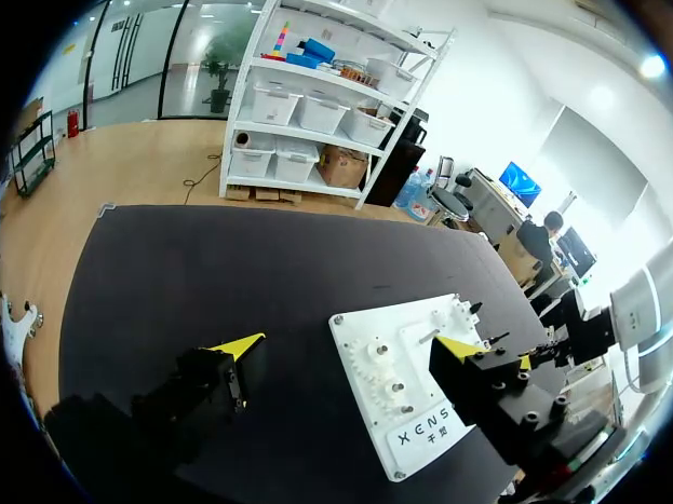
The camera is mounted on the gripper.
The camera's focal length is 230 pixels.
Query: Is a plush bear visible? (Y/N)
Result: N
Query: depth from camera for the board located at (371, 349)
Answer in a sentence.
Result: The depth is 11.0in.
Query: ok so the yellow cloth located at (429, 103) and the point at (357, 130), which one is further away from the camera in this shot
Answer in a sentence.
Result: No yellow cloth in view, so I can't say.
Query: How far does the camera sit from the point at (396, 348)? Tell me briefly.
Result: About 11.7in from the camera.
